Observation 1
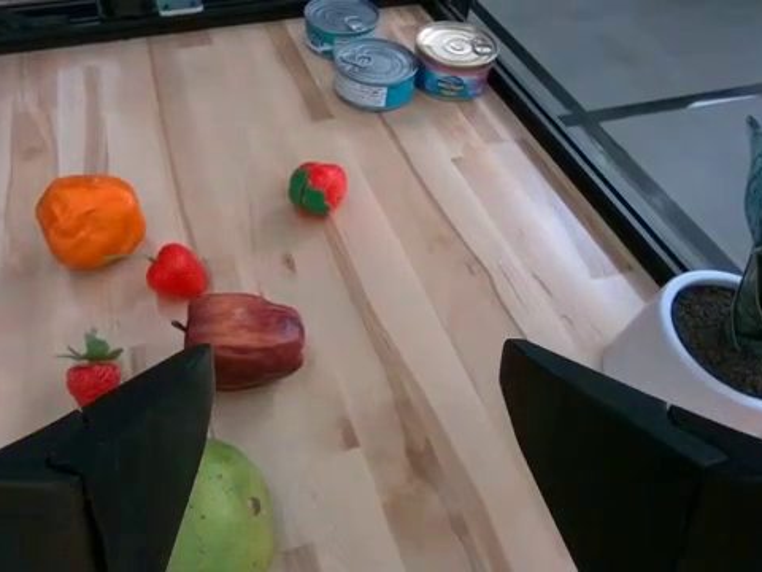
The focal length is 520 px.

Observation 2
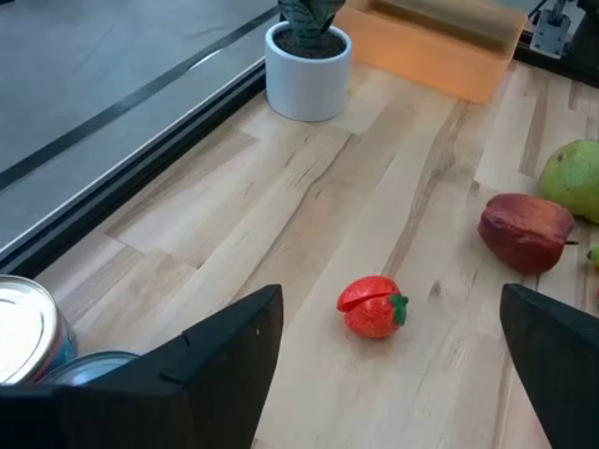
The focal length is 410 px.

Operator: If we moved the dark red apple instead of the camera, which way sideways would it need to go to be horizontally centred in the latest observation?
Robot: left
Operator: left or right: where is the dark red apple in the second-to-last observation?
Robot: left
